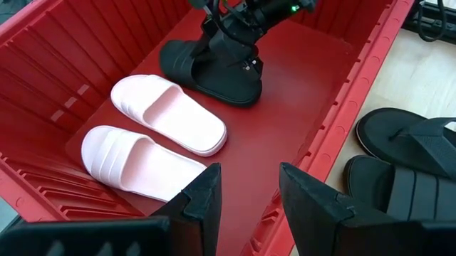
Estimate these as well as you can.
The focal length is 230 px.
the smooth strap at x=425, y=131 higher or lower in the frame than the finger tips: higher
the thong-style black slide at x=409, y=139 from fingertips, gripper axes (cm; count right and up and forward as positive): [+27.7, -8.4, +24.4]
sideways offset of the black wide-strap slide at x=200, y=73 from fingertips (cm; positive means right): -7.0
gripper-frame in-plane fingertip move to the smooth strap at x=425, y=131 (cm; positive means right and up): [+28.4, -6.4]
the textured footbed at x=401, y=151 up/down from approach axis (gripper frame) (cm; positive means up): -10.2
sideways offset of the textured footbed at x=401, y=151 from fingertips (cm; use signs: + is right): +26.5
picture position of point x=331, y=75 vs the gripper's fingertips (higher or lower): higher
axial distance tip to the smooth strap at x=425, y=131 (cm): 22.9
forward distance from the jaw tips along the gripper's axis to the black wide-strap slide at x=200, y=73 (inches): 14.7
